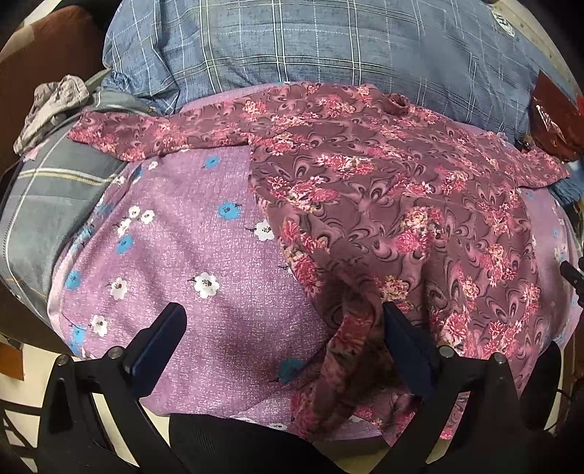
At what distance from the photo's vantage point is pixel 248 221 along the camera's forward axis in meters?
0.208

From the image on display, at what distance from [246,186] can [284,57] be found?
318mm

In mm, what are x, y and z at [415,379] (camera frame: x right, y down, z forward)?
(50, 53, 64)

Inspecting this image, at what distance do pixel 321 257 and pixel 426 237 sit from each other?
0.323 feet

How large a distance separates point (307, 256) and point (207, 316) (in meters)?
0.095

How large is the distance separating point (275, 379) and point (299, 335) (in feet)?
0.128

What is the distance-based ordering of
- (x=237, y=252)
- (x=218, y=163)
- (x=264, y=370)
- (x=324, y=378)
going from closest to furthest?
(x=324, y=378)
(x=264, y=370)
(x=237, y=252)
(x=218, y=163)

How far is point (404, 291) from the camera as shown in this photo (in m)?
0.163

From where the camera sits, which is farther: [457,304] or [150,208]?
[150,208]

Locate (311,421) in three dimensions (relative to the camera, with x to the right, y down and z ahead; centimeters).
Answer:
(1.4, 10.3, 9.8)

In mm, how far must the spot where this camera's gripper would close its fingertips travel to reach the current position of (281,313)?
41

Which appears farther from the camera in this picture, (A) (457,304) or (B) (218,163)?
(B) (218,163)

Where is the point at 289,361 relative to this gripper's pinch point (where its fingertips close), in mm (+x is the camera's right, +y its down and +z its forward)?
(2, 53, 18)

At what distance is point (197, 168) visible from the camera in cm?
25.7

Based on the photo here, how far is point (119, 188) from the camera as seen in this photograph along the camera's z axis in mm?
249

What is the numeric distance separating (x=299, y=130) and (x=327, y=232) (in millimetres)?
174

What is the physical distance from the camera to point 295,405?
0.124 metres

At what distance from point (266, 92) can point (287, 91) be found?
0.039 meters

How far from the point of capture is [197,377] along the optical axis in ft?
0.462

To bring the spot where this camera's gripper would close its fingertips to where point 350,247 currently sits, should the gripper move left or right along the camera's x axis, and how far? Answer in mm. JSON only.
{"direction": "right", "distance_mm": 54}

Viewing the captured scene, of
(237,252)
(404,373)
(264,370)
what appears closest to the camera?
(404,373)

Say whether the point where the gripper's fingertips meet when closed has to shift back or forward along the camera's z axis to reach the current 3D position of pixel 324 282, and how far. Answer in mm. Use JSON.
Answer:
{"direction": "forward", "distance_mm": 40}

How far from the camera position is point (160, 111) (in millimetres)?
373

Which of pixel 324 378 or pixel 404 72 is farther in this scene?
pixel 404 72

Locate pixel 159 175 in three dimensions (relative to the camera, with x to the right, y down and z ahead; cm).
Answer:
(-17.0, -8.9, 25.6)

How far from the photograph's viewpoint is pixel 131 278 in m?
0.172

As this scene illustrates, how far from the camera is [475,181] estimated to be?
21.1 cm
